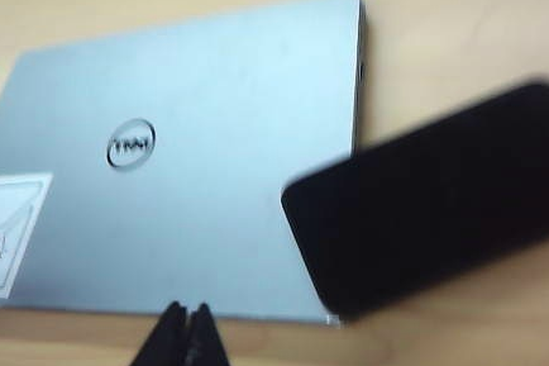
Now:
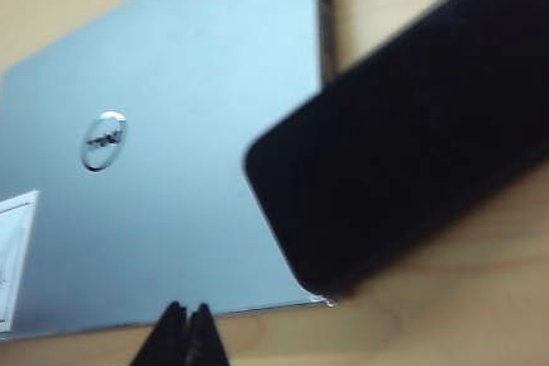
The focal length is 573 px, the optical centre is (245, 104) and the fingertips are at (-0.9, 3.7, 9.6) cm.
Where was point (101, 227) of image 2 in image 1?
[120, 221]
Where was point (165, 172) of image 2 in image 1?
[193, 186]
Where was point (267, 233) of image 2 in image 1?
[298, 259]
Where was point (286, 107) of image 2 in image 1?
[321, 158]
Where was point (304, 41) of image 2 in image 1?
[342, 107]
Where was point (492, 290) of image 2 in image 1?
[471, 338]
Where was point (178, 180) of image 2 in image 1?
[206, 196]
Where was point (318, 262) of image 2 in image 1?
[341, 290]
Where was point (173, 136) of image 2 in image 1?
[205, 156]
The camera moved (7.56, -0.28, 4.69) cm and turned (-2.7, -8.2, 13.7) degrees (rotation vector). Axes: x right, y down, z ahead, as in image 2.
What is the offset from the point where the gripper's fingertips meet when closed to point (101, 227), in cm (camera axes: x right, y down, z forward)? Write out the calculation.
Match in image 1: (120, 221)
Lens distortion: small
Without the rotation = (120, 221) rotated by (2.7, 8.2, -13.7) degrees = (231, 207)
Disparity in x = 231 - 101 = 130 px
Pixels from centre = 231 - 245 = -14 px
Depth = (focal length * move right - pixels from centre * move ahead) / disparity = (573 * 7.56 - (-14) * 4.69) / 130 = (4331.88 - (-65.66)) / 130 = 4397.54 / 130 = 33.8 cm
Right of the camera = (x - centre x) * depth / focal length = (101 - 245) * 33.8 / 573 = -8.5 cm
Down from the camera = (y - centre y) * depth / focal length = (227 - 104) * 33.8 / 573 = 7.3 cm
From the fingertips = (right, down, depth) - fingertips = (-8.5, 7.3, 33.8) - (-0.9, 3.7, 9.6) = (-7.6, 3.6, 24.2) cm
Would the fingertips close on that exact spot? no
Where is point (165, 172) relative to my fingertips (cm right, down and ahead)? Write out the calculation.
Match in image 1: (193, 186)
Lens distortion: small
Without the rotation = (193, 186) rotated by (2.7, 8.2, -13.7) degrees = (292, 159)
Disparity in x = 292 - 165 = 127 px
Pixels from centre = 292 - 245 = 47 px
Depth = (focal length * move right - pixels from centre * move ahead) / disparity = (573 * 7.56 - 47 * 4.69) / 127 = (4331.88 - 220.43) / 127 = 4111.45 / 127 = 32.4 cm
Right of the camera = (x - centre x) * depth / focal length = (165 - 245) * 32.4 / 573 = -4.5 cm
Down from the camera = (y - centre y) * depth / focal length = (172 - 104) * 32.4 / 573 = 3.8 cm
From the fingertips = (right, down, depth) - fingertips = (-4.5, 3.8, 32.4) - (-0.9, 3.7, 9.6) = (-3.6, 0.1, 22.8) cm
Would the fingertips close on that exact spot? no
